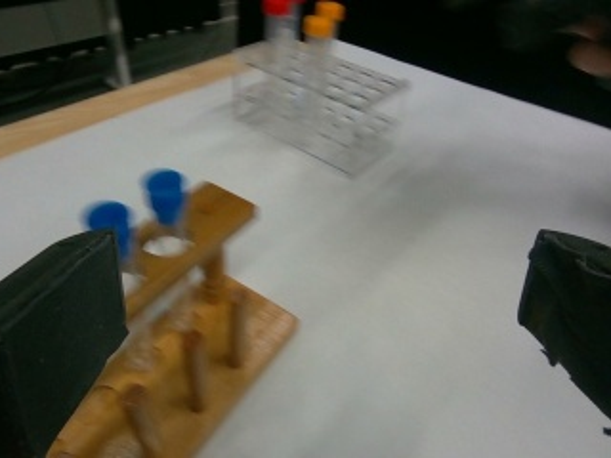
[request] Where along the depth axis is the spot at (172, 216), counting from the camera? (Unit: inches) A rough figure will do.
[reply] Roughly 7 in from the viewpoint.
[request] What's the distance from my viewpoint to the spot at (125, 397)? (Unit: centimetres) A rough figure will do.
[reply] Somewhere near 15 cm.
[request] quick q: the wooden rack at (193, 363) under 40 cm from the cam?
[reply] Yes
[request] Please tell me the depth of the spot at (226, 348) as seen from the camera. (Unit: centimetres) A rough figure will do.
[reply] 23 cm, roughly.
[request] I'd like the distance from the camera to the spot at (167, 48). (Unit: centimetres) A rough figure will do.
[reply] Its depth is about 223 cm.
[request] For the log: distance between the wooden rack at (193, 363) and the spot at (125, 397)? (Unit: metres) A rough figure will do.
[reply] approx 0.03 m
